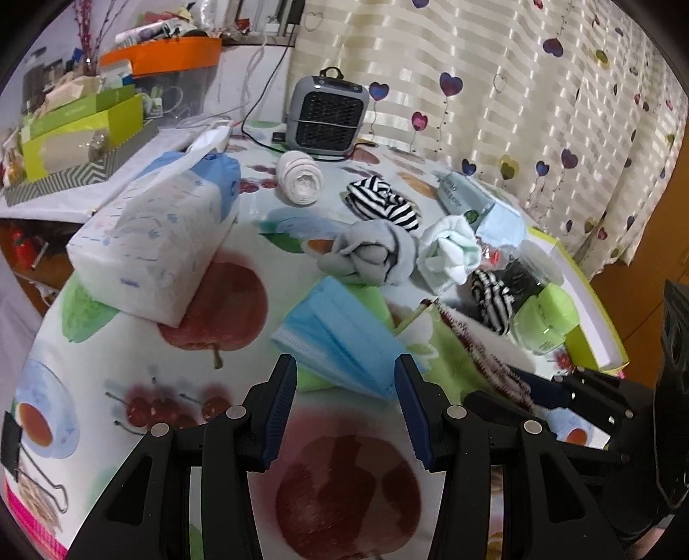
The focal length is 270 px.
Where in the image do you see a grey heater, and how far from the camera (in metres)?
[330,116], 0.336 metres

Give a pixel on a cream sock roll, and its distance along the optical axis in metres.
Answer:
[302, 177], 0.245 metres

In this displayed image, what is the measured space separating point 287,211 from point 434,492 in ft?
0.897

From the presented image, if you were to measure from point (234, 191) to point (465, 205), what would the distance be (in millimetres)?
287

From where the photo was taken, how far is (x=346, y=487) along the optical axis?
0.380 feet

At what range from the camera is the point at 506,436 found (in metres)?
0.064

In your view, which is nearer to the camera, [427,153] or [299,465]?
[299,465]

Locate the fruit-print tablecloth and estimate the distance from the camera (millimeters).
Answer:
(345,474), 121 millimeters

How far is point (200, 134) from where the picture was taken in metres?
0.412

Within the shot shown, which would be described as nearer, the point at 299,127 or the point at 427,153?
the point at 299,127

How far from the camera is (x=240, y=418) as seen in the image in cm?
7.3

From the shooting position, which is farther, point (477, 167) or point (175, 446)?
point (477, 167)

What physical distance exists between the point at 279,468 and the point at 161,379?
0.287ft

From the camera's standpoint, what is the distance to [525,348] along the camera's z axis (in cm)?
21.6

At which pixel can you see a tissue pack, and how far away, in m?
[159, 241], 0.115 m

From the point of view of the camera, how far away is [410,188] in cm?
38.9

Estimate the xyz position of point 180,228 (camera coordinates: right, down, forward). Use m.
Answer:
(-0.095, -0.037, 0.130)

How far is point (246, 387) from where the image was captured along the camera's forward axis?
14.1 cm

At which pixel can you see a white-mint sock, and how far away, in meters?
(450, 250), 0.195 meters

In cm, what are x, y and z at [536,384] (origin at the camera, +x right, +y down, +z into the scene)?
(12.2, 5.8, 12.9)

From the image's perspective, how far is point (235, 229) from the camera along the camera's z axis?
0.227 m

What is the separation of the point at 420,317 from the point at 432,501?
0.386ft
